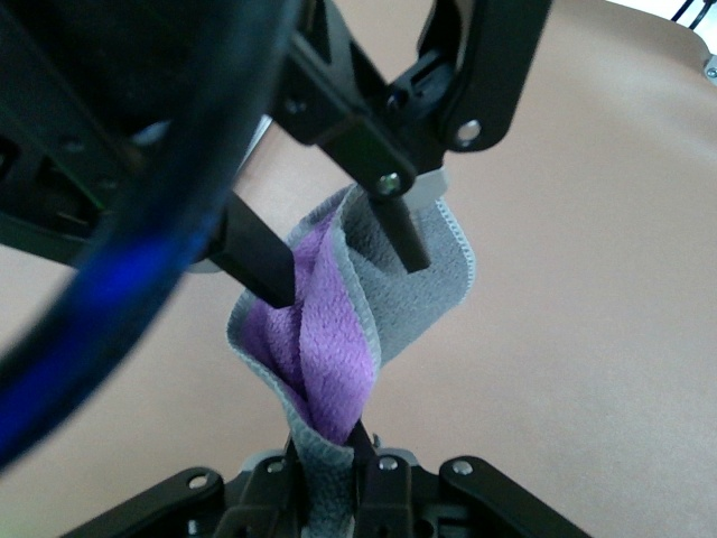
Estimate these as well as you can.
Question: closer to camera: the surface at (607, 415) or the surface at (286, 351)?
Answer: the surface at (286, 351)

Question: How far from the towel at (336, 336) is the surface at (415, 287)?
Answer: 3.9cm

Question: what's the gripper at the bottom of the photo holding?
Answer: a grey and purple cloth

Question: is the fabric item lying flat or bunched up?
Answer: bunched up and folded over

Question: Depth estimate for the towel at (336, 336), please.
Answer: 13.4cm

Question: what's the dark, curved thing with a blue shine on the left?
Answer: it looks like a blurry black cable or tube close to the camera.

